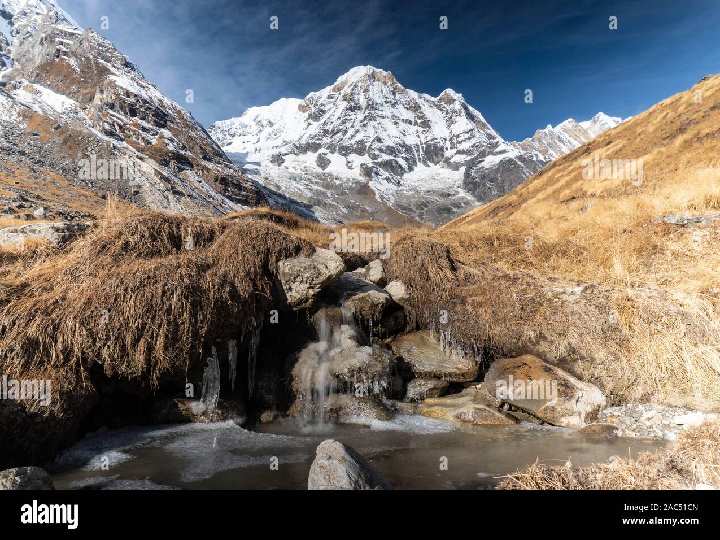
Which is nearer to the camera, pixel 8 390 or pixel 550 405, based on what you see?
pixel 8 390

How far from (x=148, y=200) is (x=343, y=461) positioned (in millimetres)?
55673

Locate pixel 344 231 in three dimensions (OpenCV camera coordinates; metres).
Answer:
(-0.65, -1.65, 14.88)

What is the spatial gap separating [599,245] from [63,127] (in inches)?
3378

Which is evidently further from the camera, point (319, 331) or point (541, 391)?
point (319, 331)

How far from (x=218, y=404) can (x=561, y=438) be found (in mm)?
6059

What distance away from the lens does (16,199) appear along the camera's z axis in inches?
947

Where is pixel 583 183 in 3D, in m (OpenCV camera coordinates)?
(14.35, -5.52, 22.38)

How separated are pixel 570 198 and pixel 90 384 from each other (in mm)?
23403

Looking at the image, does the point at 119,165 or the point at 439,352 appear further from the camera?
the point at 119,165

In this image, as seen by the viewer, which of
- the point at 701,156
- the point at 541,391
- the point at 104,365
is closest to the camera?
the point at 104,365

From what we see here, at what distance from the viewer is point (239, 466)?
497 cm

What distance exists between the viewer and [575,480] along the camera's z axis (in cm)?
303

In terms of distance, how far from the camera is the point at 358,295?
873cm

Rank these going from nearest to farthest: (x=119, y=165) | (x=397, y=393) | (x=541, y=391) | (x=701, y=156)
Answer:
(x=541, y=391) < (x=397, y=393) < (x=701, y=156) < (x=119, y=165)

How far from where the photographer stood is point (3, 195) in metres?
27.4

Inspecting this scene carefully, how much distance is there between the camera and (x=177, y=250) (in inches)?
295

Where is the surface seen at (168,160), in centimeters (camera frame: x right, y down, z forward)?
(-4372, -2507, 7967)

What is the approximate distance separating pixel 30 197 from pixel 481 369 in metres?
38.8

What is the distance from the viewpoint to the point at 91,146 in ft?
198

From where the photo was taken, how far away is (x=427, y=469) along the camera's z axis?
4875mm

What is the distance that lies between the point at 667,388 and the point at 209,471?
733cm

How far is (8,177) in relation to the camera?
1596 inches
